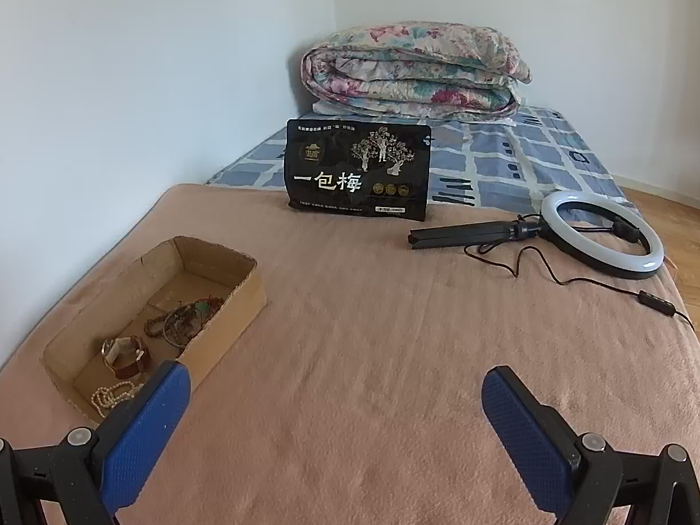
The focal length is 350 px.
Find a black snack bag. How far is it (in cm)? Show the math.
Pixel: (360, 168)
Opposite edges: (284, 161), (429, 173)
Size in the image = √((429 - 284)² + (173 - 161)²) = 145 px
Actual size ≈ 23.4 cm
Depth = focal length · actual size / size in the image = 350 · 23.4 / 145 = 56.5 cm
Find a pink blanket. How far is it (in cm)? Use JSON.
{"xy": [334, 463], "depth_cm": 26.7}
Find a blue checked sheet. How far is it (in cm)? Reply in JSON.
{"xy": [529, 155], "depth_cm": 79.0}
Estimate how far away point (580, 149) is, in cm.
85.1
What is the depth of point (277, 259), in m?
0.501
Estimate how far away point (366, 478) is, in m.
0.254
